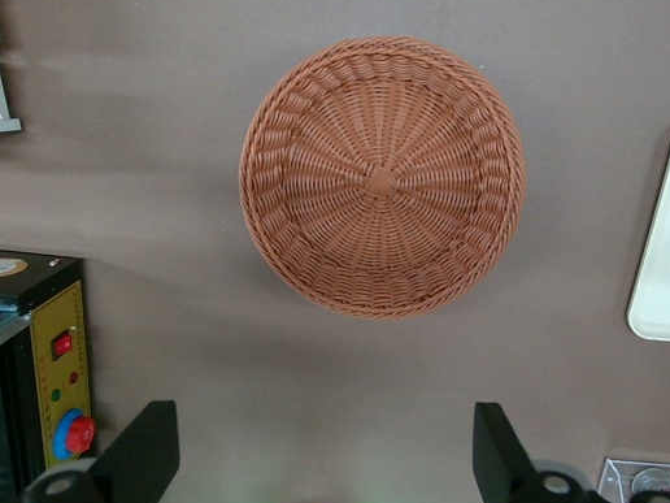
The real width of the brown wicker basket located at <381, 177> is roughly 29 centimetres.
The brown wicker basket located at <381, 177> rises 6 centimetres from the table.
